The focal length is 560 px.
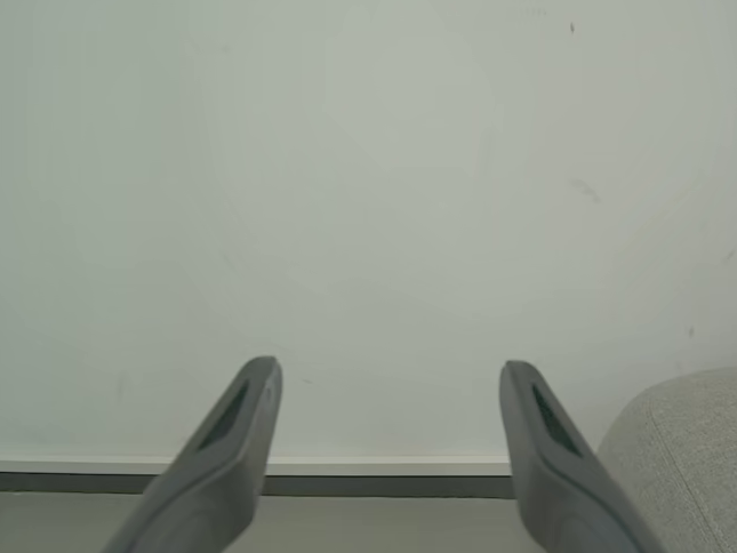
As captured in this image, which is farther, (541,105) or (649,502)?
(541,105)

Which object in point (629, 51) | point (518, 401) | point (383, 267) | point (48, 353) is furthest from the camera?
point (48, 353)

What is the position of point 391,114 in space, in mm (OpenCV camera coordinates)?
(25, -173, 626)

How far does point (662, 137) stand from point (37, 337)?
84.2 centimetres

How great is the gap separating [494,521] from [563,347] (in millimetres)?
267

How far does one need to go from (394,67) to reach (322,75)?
78 millimetres

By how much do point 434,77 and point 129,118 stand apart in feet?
1.153

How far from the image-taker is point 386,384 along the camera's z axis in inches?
29.24

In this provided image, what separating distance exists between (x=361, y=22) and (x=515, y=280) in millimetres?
326

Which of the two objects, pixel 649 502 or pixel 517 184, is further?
pixel 517 184

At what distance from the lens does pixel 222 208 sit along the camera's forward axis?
69.5cm

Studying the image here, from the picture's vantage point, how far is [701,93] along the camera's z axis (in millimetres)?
567

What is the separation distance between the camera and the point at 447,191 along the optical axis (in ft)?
2.112

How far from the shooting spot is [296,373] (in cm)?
75.8

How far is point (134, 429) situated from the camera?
33.00 inches

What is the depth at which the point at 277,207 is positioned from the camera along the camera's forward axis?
683 millimetres

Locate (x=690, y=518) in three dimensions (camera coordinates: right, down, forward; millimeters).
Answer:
(194, 145, 310)

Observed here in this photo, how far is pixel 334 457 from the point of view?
0.799m

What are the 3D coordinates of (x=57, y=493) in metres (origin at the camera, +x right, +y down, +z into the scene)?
(-0.512, 0.355, 0.901)

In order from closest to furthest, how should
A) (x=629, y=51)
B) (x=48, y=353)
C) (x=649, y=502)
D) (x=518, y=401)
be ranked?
(x=518, y=401) < (x=649, y=502) < (x=629, y=51) < (x=48, y=353)

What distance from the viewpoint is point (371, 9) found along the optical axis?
596mm

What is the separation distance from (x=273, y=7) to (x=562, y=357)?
1.688 feet

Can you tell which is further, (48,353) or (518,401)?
(48,353)
